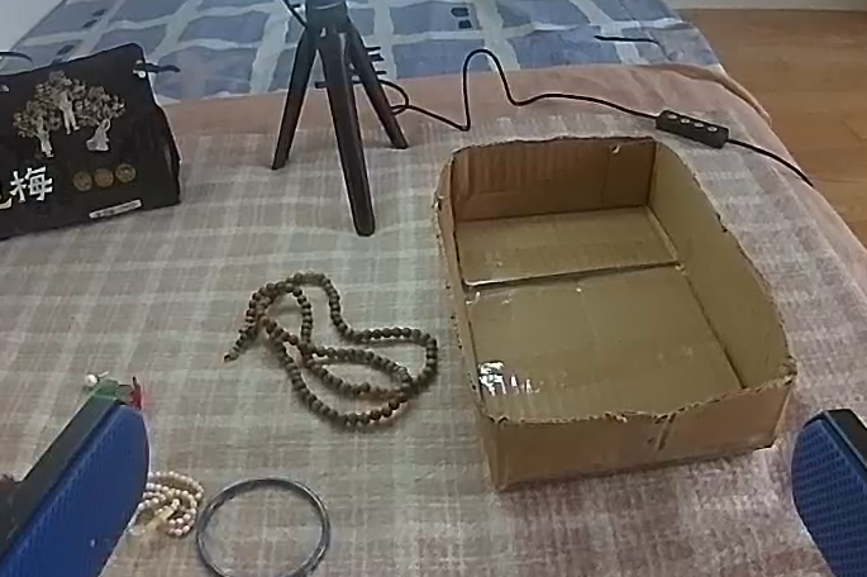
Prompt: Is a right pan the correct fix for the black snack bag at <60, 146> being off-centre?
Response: No.

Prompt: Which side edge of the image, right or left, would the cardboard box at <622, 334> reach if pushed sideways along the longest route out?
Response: Left.

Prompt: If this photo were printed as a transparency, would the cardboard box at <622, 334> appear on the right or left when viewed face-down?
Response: Left.

